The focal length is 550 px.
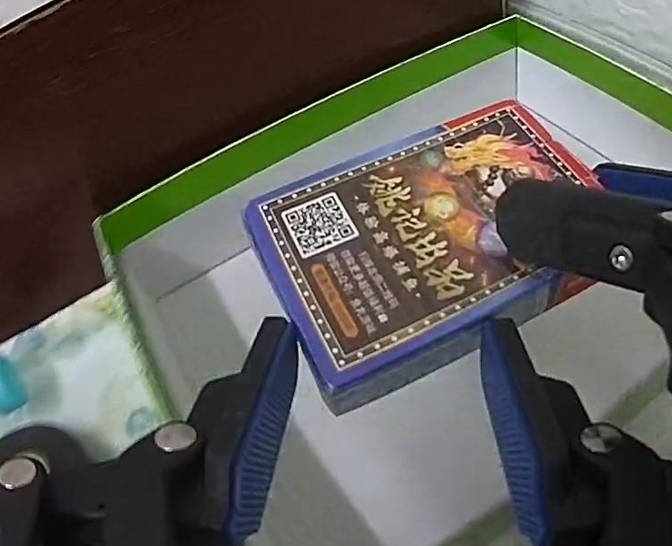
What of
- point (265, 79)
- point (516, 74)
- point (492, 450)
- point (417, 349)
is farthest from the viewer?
point (516, 74)

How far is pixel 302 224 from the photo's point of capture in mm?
125

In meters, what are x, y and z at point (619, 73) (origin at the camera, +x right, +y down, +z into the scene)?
(0.152, -0.105, 0.253)

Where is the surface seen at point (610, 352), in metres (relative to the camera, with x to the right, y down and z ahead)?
(0.124, 0.040, 0.228)

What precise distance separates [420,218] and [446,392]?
134mm

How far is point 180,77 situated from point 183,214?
0.227 ft

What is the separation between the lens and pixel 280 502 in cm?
21.9

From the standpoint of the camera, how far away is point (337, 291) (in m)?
0.117

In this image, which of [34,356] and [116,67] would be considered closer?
[116,67]

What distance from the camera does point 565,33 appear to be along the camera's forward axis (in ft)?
0.995

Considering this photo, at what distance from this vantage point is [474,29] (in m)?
0.304

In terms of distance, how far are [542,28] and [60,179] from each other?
28.0 centimetres

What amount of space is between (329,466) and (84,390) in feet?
0.469

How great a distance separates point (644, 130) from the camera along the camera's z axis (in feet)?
0.852

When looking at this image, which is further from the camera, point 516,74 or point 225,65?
point 516,74

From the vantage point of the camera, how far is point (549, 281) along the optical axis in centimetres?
11.3

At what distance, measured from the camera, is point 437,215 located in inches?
4.84

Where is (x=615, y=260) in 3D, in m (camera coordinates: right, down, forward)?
(0.049, -0.001, 0.089)

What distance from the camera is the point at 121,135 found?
0.244 m

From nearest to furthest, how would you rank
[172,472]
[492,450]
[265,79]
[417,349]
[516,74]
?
[172,472] → [417,349] → [492,450] → [265,79] → [516,74]

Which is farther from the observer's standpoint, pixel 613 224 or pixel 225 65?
pixel 225 65

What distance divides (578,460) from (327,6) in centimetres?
24.5
